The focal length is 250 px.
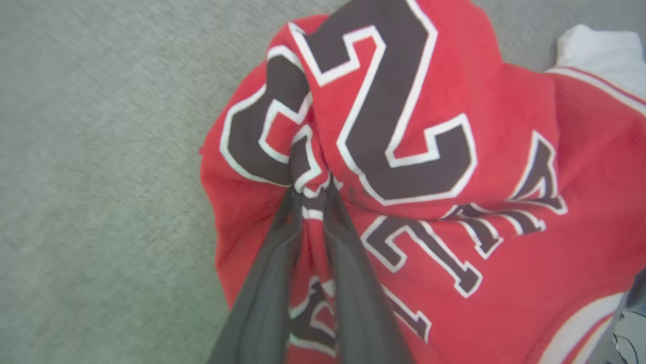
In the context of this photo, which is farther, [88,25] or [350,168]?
[88,25]

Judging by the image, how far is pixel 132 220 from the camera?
0.099 meters

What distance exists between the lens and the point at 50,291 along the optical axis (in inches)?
3.54

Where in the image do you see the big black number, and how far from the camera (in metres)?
[398,117], 0.079 metres

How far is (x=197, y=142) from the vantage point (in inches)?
4.23

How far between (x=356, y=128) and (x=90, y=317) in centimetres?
12.4

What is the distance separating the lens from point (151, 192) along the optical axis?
101 mm

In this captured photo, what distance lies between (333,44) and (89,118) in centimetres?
10.9

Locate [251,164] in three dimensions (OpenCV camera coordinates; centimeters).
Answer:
(-2.4, -0.3, 8.4)

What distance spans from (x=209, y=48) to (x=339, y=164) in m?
0.091

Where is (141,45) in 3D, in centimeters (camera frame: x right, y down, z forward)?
(-8.5, -6.1, 11.2)

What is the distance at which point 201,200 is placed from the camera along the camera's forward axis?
0.104 m

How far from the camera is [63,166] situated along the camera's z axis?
0.098 m

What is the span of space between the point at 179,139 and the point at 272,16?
76 millimetres

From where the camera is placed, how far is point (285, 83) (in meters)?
0.077

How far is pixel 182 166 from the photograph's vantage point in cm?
10.5

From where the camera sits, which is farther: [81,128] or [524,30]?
[524,30]

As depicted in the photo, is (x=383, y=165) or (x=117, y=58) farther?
(x=117, y=58)
